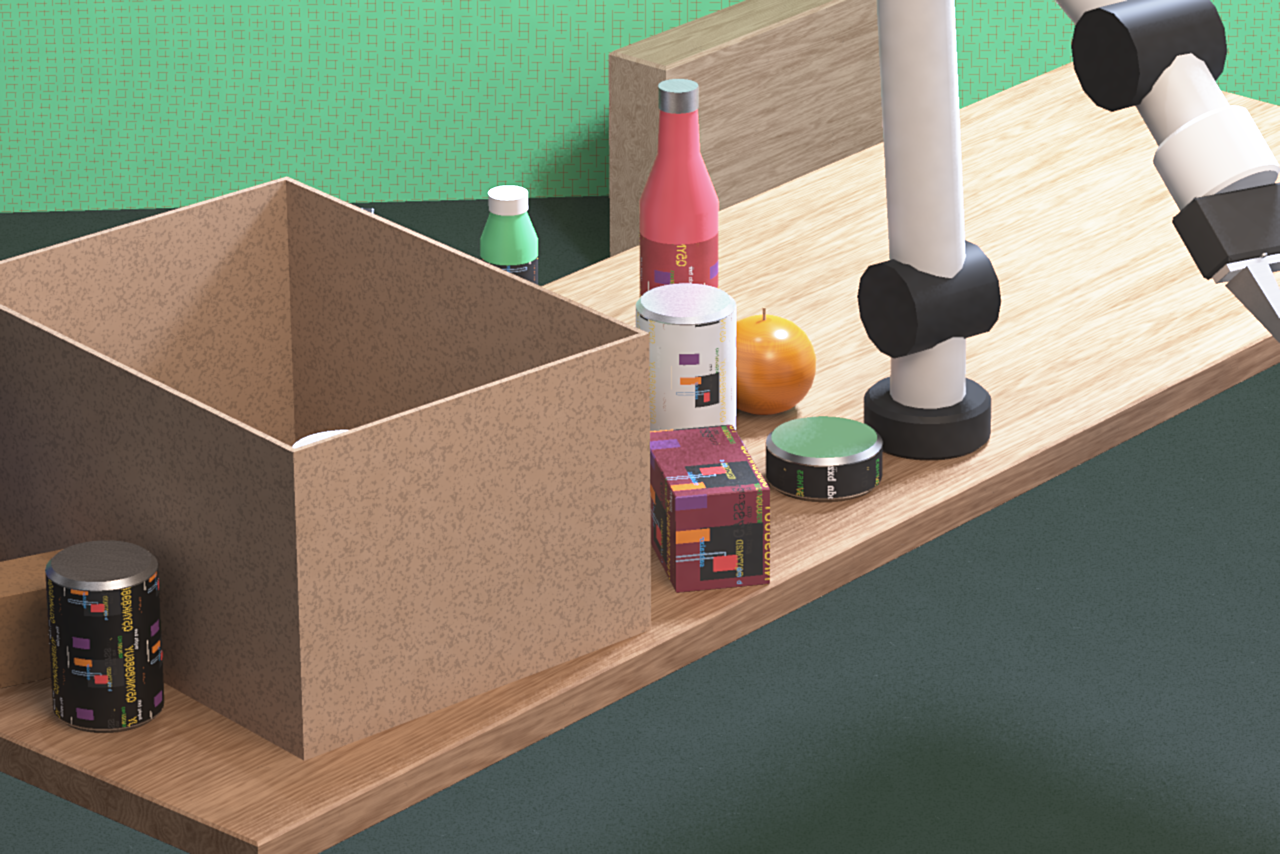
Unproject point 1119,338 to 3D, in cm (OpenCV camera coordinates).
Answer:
(37.2, -6.9, 413.8)

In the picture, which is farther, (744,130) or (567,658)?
(744,130)

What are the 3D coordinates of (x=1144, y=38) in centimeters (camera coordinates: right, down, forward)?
(34.0, -26.2, 359.2)

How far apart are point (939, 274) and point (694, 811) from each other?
4.274 ft

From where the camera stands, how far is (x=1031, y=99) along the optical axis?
464.1 cm

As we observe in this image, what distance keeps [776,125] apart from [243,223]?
255.9cm

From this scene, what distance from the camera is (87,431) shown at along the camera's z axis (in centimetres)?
357.9

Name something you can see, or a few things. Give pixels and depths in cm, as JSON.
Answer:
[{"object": "can", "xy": [105, 636], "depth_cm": 348.8}]

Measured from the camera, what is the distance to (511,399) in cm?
350.8

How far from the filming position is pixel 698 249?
4018mm

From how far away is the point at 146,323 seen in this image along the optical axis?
12.470 ft

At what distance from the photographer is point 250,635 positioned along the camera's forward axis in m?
3.49

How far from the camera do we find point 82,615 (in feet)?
11.43

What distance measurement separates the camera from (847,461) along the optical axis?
3843 millimetres

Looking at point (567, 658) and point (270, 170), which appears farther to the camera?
point (270, 170)

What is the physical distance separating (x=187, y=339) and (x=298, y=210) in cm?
12.3

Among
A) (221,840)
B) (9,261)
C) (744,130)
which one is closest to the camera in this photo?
(221,840)

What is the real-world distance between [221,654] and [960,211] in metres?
0.70
